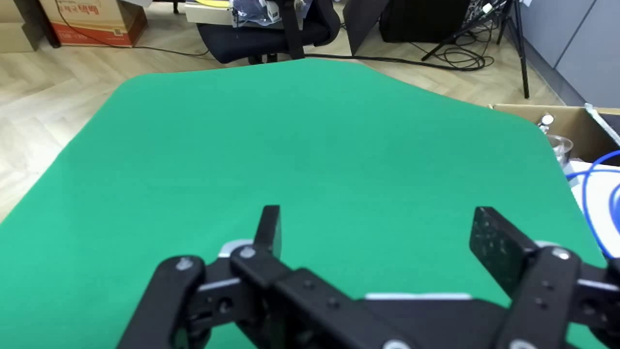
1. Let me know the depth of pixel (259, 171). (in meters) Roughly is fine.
About 0.48 meters.
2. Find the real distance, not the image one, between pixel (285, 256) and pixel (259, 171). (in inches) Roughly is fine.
About 5 inches.
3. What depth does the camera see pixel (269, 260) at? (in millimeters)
About 111 millimeters.
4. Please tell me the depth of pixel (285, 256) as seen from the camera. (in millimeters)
About 393 millimeters.
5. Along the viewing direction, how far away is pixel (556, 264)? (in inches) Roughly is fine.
About 4 inches.
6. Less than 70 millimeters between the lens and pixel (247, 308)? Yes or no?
No.
